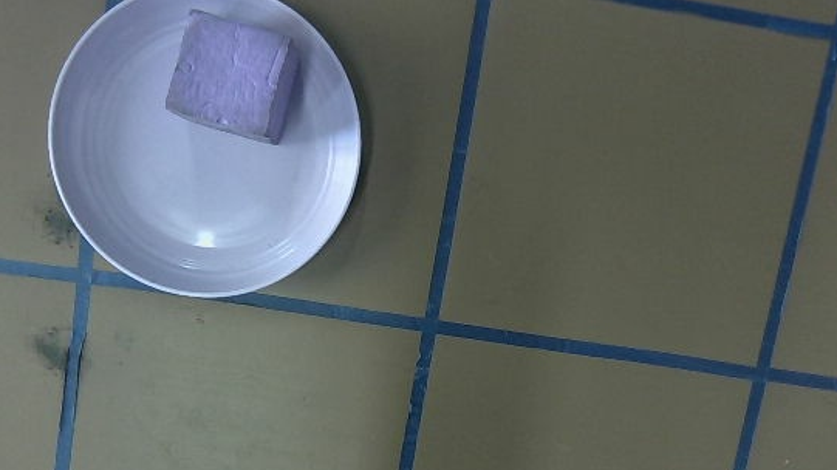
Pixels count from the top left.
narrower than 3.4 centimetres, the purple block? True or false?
False
